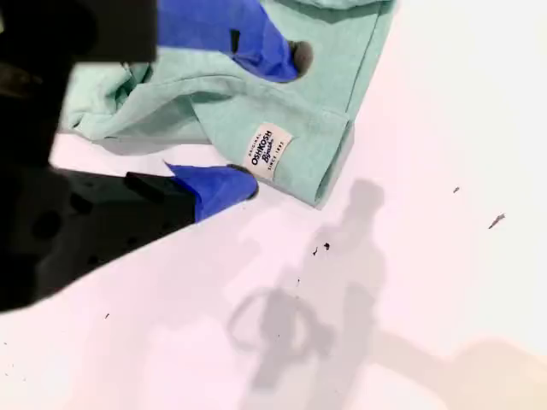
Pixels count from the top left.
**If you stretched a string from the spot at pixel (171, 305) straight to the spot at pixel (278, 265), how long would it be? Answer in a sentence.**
The direct distance between the spot at pixel (171, 305) and the spot at pixel (278, 265) works out to 9.2 cm.

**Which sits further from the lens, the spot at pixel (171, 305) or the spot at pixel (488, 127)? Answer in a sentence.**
Between the spot at pixel (488, 127) and the spot at pixel (171, 305), the one lying at greater depth is the spot at pixel (171, 305).

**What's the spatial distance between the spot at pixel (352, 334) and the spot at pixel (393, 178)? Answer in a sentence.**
A straight line from the spot at pixel (352, 334) to the spot at pixel (393, 178) would be 8.5 cm long.

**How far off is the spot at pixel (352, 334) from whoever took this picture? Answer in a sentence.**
In camera coordinates, the spot at pixel (352, 334) has a depth of 17.9 cm.

